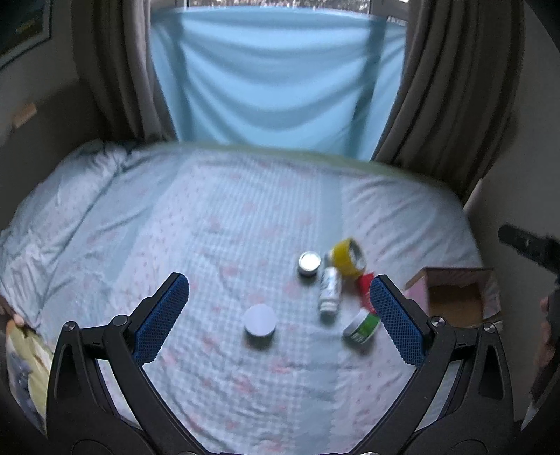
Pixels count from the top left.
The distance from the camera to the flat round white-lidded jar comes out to 39.0 centimeters.
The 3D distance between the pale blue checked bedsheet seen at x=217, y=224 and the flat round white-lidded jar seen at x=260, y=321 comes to 31.0 centimeters.
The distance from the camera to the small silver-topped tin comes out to 49.0 centimeters.
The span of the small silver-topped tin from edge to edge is 5.1 centimeters.
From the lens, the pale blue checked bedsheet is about 59.4 centimeters away.
